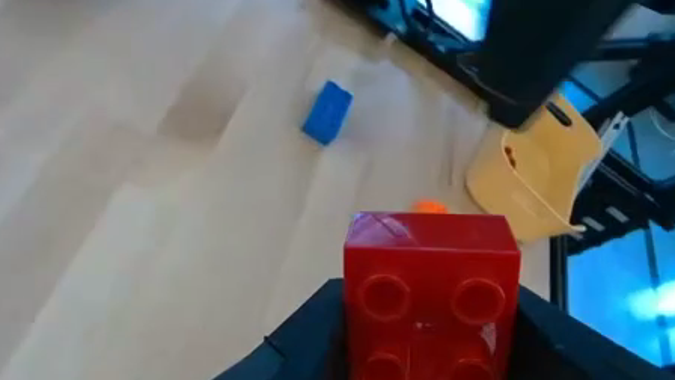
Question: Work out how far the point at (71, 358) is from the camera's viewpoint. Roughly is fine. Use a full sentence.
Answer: The point at (71, 358) has a depth from the camera of 0.32 m.

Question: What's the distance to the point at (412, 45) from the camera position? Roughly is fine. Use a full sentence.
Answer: The point at (412, 45) sits 0.67 m from the camera.

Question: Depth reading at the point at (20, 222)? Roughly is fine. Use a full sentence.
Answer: Seen from the camera, the point at (20, 222) lies at a depth of 0.34 m.

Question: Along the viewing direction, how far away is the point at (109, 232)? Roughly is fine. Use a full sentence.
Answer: The picture puts the point at (109, 232) at a depth of 0.36 m.

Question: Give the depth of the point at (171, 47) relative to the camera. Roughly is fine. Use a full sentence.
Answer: Along the camera's viewing axis, the point at (171, 47) is 0.47 m out.

